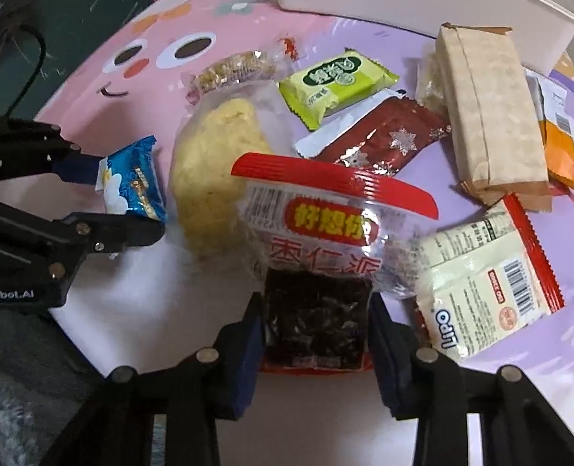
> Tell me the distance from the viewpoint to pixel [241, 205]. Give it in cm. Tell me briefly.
Depth: 10.7cm.
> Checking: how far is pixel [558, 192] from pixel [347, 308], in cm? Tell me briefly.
Just about 17.0cm.
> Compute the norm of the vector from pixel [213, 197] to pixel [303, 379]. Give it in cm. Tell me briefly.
Approximately 9.1cm.
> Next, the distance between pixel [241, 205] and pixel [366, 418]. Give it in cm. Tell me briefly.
10.6cm or so.
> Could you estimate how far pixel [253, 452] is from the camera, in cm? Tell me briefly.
10.8cm from the camera.
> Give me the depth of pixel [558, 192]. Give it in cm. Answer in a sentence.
It's 13.0cm away.
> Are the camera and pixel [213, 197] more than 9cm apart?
Yes.
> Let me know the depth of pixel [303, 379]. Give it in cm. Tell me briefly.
About 12.0cm.
